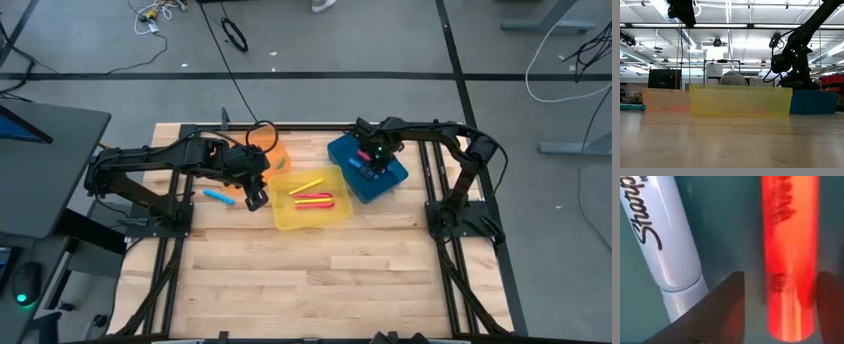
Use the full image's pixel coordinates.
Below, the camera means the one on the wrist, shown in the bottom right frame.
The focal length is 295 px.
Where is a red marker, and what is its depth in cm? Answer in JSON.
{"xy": [789, 197], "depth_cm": 8.7}
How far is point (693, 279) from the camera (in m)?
0.101
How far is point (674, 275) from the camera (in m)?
0.098
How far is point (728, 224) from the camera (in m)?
0.109
